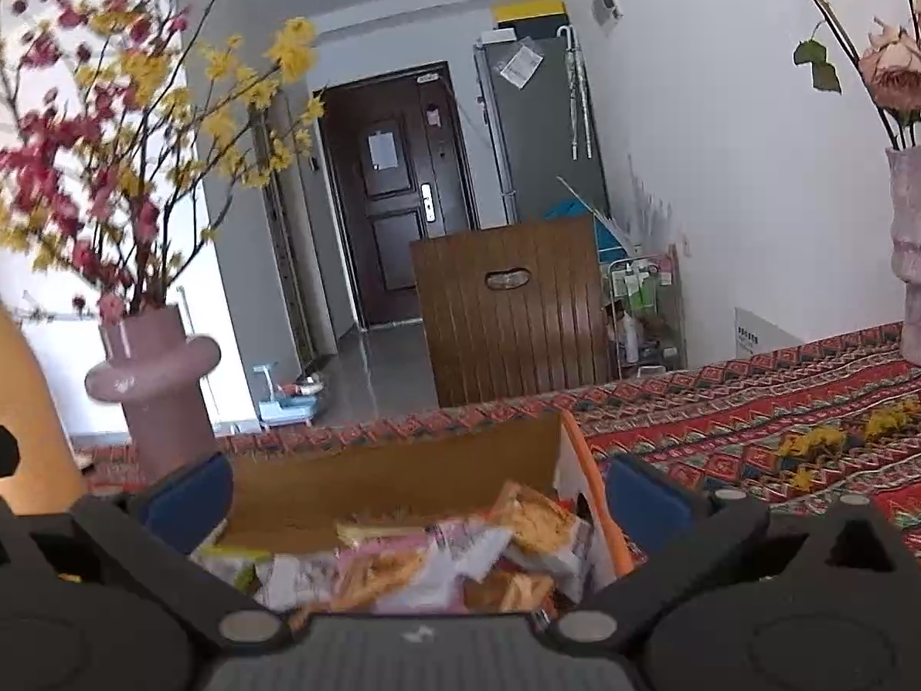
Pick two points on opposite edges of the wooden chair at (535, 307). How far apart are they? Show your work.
Actual span ≈ 37.9 cm
Endpoints: (423, 325), (603, 297)
Apparent span = sqrt((603 - 423)^2 + (325 - 297)^2) = 182 px
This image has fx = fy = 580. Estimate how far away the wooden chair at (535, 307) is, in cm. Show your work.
Distance from the camera = focal length * actual span / apparent span = 580 * 37.9 / 182 = 120.8 cm
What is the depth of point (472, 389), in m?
1.218
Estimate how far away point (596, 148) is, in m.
2.882
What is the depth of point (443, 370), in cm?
121.9
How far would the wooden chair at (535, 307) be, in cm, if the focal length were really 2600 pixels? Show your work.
Distance from the camera = focal length * actual span / apparent span = 2600 * 37.9 / 182 = 541.4 cm
